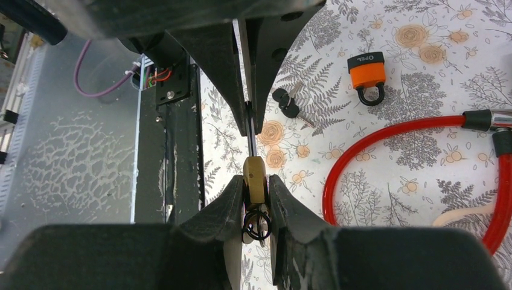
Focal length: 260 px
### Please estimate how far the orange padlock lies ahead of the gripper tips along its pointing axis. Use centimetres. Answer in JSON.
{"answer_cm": 22}

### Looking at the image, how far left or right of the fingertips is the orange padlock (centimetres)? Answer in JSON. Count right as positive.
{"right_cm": 14}

